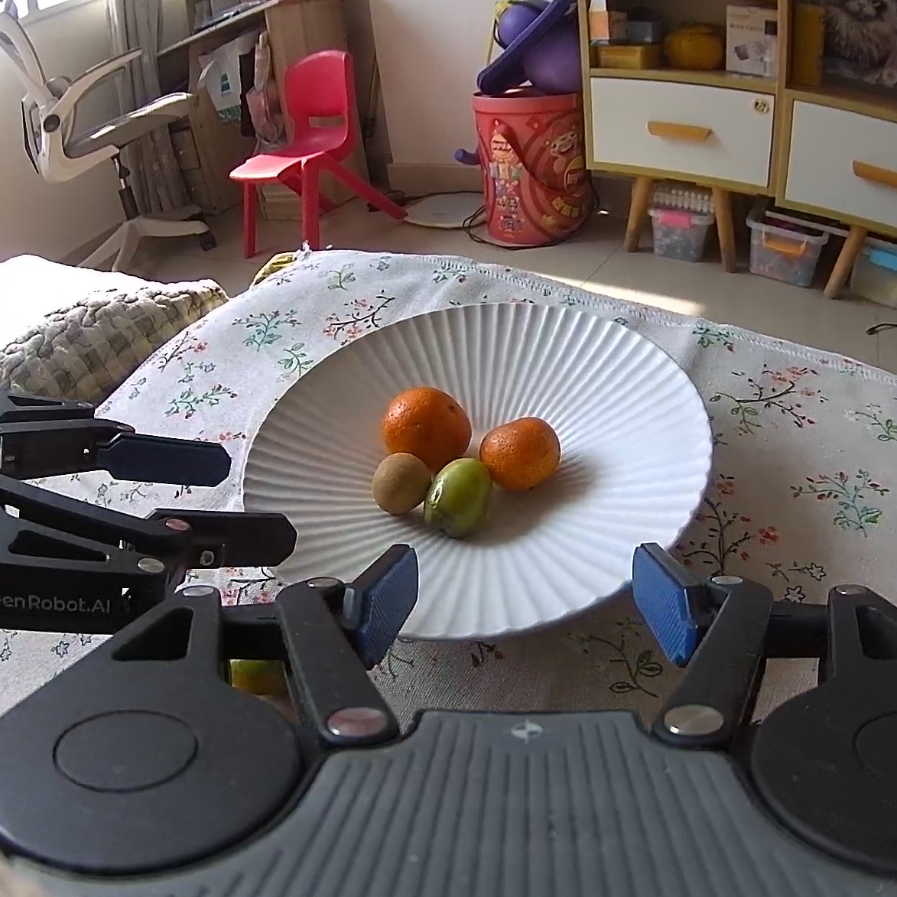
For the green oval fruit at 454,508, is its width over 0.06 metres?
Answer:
nope
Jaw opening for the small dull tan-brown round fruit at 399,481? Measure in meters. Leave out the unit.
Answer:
0.024
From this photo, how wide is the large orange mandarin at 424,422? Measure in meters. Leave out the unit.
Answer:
0.041
